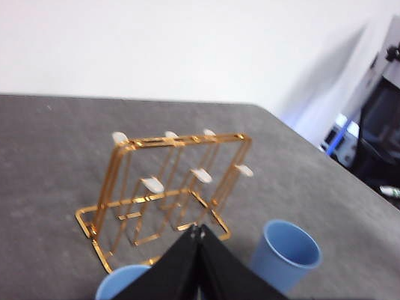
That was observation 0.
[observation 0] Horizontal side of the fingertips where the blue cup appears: left
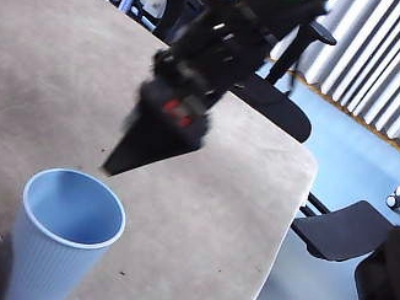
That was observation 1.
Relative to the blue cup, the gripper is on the right.
